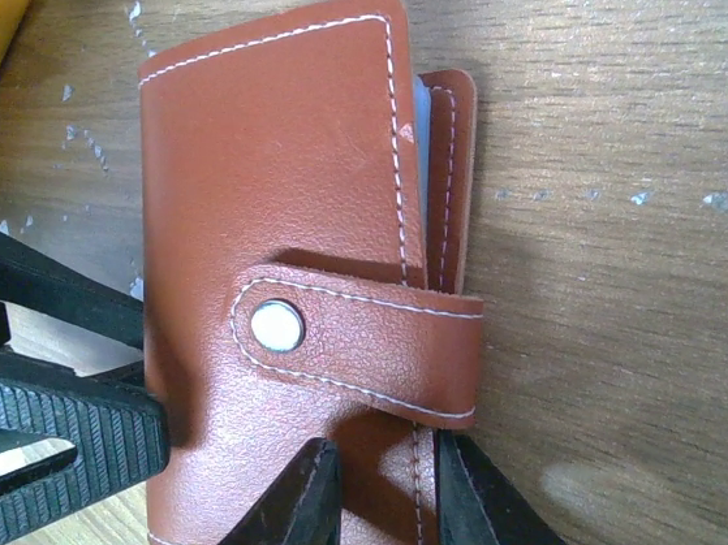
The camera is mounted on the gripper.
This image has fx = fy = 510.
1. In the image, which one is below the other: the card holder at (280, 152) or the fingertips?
the fingertips
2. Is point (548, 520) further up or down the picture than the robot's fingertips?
down
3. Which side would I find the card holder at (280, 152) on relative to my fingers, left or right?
left
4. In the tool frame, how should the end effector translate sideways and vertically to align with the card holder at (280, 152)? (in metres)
0.019m to the left, 0.054m up
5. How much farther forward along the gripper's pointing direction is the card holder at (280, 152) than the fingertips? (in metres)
0.018m
